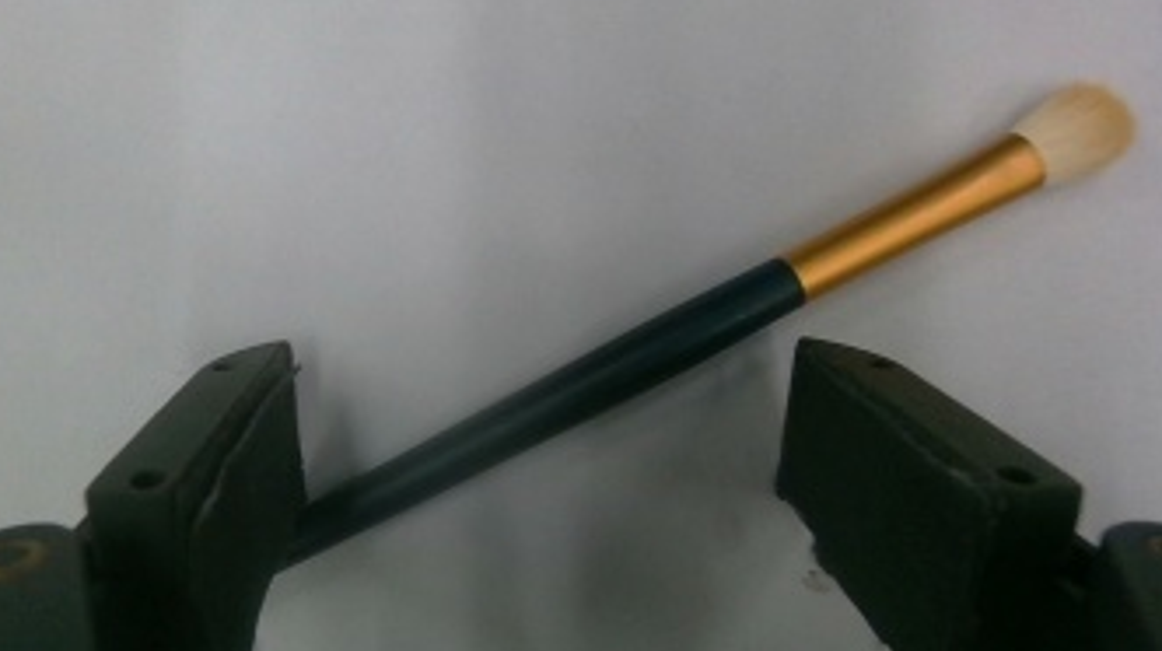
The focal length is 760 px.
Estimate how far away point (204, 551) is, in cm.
6.4
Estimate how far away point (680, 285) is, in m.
0.106
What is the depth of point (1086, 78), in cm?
10.7
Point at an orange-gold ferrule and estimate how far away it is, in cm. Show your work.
Location: (1002, 173)
Opposite edges: (800, 273), (1037, 154)
Span in the image = √((1037 − 800)² + (273 − 154)²) = 265 px
Physical span ≈ 3.5 cm
Depth = focal length × physical span / span in the image = 760 × 3.5 / 265 = 10.0 cm
